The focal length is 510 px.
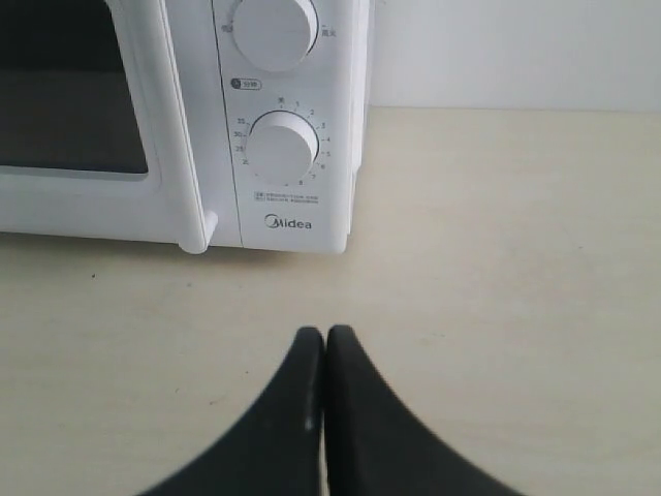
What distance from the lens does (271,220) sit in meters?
0.368

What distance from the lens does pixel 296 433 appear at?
74mm

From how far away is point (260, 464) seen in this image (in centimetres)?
6.5

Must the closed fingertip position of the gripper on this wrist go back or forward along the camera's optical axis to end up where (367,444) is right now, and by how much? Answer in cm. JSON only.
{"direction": "back", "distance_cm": 5.0}

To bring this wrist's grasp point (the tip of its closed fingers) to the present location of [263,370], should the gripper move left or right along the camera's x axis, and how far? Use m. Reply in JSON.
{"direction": "left", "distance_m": 0.040}

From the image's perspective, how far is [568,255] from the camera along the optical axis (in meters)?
0.411

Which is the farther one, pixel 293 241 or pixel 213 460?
pixel 293 241

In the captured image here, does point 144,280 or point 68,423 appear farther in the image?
point 144,280

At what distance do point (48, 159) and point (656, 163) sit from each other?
0.562 metres

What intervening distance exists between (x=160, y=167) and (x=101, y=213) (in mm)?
87

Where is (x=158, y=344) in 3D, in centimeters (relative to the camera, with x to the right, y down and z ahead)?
(-11.3, 7.8, 33.9)

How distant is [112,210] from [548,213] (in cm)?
36.6

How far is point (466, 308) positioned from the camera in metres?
0.364

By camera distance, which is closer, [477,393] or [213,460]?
[213,460]

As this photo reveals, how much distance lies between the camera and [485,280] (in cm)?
38.8

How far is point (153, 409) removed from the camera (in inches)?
11.81

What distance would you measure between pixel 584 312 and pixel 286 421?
341 mm

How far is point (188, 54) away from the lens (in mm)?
302

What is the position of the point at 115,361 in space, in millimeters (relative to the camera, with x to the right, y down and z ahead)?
(-137, 86, 329)

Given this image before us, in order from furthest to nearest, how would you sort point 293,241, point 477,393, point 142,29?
point 293,241 > point 477,393 > point 142,29

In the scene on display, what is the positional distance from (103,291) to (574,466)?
1.068ft

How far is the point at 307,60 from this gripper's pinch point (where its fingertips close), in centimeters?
21.7

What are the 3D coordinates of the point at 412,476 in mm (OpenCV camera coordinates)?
(10, 30, 62)

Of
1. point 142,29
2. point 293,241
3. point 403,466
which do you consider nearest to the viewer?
point 403,466

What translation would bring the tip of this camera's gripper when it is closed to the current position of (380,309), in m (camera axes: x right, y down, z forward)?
(0.038, 0.027, 0.244)

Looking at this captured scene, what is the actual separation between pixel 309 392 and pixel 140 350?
11.03 inches

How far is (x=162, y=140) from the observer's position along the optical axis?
307 millimetres
